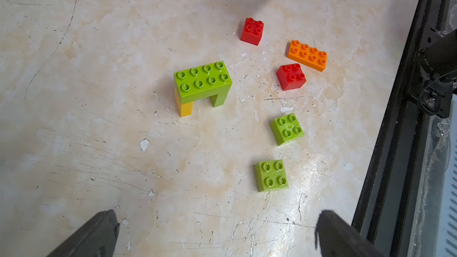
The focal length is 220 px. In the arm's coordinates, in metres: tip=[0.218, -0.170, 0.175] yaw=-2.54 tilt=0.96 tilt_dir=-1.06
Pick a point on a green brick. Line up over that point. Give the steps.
Green brick: pixel (271, 177)
Going straight down, the gripper lands at: (195, 222)
Offset right in the image ≈ 0.089 m
Offset up in the image ≈ 0.045 m
Image right, in the arm's axes = (cos(yaw), sin(yaw)) = (cos(-2.54), sin(-2.54)) = (-0.824, -0.566)
Image up, in the arm's axes = (-sin(yaw), cos(yaw)) = (0.566, -0.824)
Move = offset right × image right + offset up × image up = 0.089 × (-0.824, -0.566) + 0.045 × (0.566, -0.824) = (-0.048, -0.087) m
Goal = tip + move = (0.218, -0.170) + (-0.048, -0.087) = (0.170, -0.257) m
Distance to move = √((-0.048)² + (-0.087)²) = 0.099 m
Lined up already (within 0.02 m)? 0.099 ≥ 0.02, so no
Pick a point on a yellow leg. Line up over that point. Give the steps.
Yellow leg: pixel (185, 108)
Going straight down, the gripper lands at: (195, 222)
Offset right in the image ≈ -0.016 m
Offset up in the image ≈ 0.119 m
Image right, in the arm's axes = (cos(yaw), sin(yaw)) = (cos(-2.54), sin(-2.54)) = (-0.824, -0.566)
Image up, in the arm's axes = (-sin(yaw), cos(yaw)) = (0.566, -0.824)
Move = offset right × image right + offset up × image up = -0.016 × (-0.824, -0.566) + 0.119 × (0.566, -0.824) = (0.081, -0.089) m
Goal = tip + move = (0.218, -0.170) + (0.081, -0.089) = (0.299, -0.259) m
Distance to move = √(0.081² + (-0.089)²) = 0.120 m
Lined up already (within 0.02 m)? 0.120 ≥ 0.02, so no
